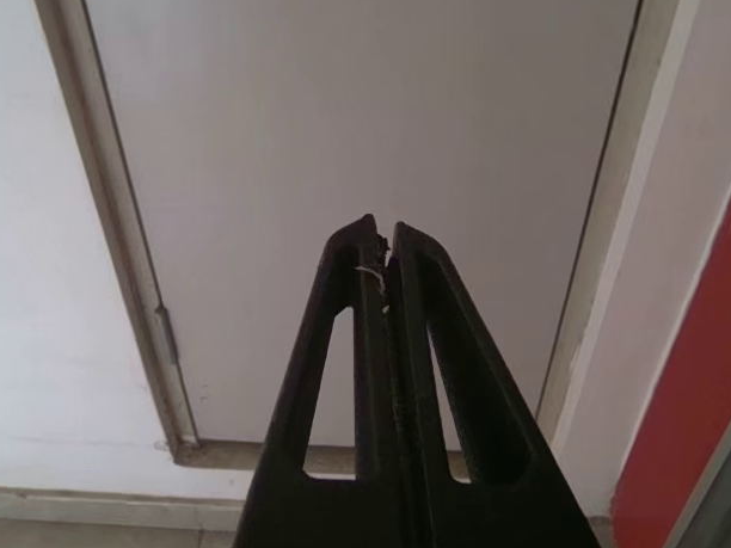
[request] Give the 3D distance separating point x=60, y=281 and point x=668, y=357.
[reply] The straight-line distance between point x=60, y=281 and point x=668, y=357 is 693 millimetres.
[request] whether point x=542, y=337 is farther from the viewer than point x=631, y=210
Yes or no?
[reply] yes
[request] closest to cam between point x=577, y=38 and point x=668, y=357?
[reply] Between point x=577, y=38 and point x=668, y=357, the one that comes first in depth is point x=577, y=38.
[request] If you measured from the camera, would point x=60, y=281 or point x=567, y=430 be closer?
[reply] Between point x=60, y=281 and point x=567, y=430, the lens is nearest to point x=60, y=281.
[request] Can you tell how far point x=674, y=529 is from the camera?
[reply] From the viewpoint of this photo, point x=674, y=529 is 864 millimetres away.
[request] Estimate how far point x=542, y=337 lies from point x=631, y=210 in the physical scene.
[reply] The Euclidean distance from point x=631, y=210 to point x=542, y=337 measures 217 millimetres.
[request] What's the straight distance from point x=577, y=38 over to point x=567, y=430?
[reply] Going straight from point x=577, y=38 to point x=567, y=430 covers 533 millimetres.
